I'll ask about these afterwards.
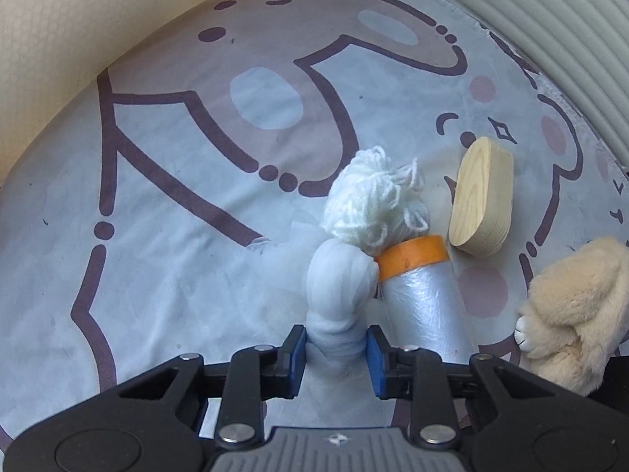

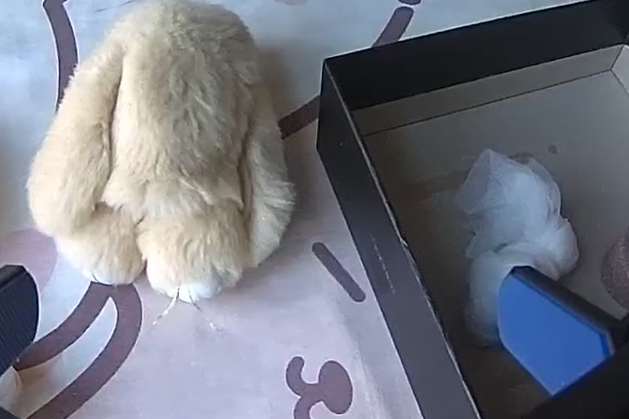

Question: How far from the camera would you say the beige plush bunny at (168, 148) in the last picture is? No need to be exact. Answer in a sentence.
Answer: The distance from the camera to the beige plush bunny at (168, 148) in the last picture comes out to 296 mm.

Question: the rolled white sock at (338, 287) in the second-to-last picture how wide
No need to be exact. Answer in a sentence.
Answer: The rolled white sock at (338, 287) in the second-to-last picture is approximately 26 mm in width.

